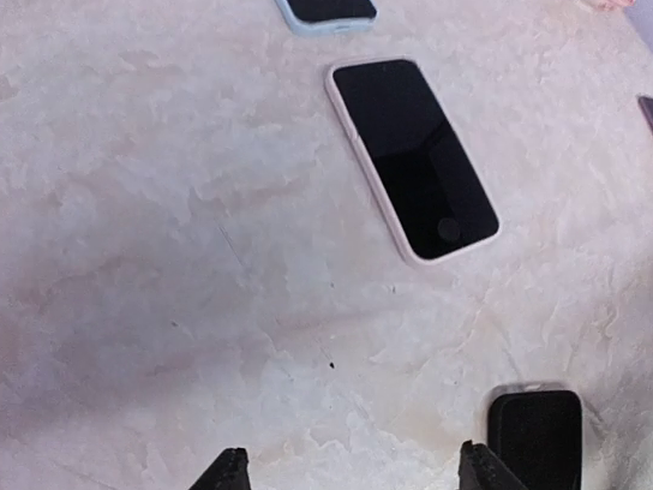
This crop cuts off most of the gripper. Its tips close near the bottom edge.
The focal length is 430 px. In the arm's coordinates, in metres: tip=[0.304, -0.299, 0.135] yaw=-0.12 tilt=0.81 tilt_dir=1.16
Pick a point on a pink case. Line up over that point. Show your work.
Pink case: at (333, 93)
Going straight down, the gripper lands at: (285, 425)
Error right in the picture ≈ 0.024 m
Error up in the picture ≈ 0.206 m
Picture right, in the arm's axes = (cos(yaw), sin(yaw)) = (cos(-0.12), sin(-0.12)) = (0.993, -0.120)
Picture up, in the arm's axes = (-sin(yaw), cos(yaw)) = (0.120, 0.993)
Move = error right × picture right + error up × picture up = 0.024 × (0.993, -0.120) + 0.206 × (0.120, 0.993) = (0.049, 0.202) m
Goal = tip + move = (0.304, -0.299) + (0.049, 0.202) = (0.353, -0.097) m
Distance to move = √(0.049² + 0.202²) = 0.208 m
Lined up to begin with (within 0.02 m)? 0.208 ≥ 0.02, so no
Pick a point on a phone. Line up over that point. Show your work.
Phone: at (426, 186)
Going straight down, the gripper lands at: (285, 425)
Error right in the picture ≈ 0.084 m
Error up in the picture ≈ 0.140 m
Picture right, in the arm's axes = (cos(yaw), sin(yaw)) = (cos(-0.12), sin(-0.12)) = (0.993, -0.120)
Picture up, in the arm's axes = (-sin(yaw), cos(yaw)) = (0.120, 0.993)
Move = error right × picture right + error up × picture up = 0.084 × (0.993, -0.120) + 0.140 × (0.120, 0.993) = (0.100, 0.129) m
Goal = tip + move = (0.304, -0.299) + (0.100, 0.129) = (0.404, -0.170) m
Distance to move = √(0.100² + 0.129²) = 0.163 m
Lined up to begin with (within 0.02 m)? 0.163 ≥ 0.02, so no
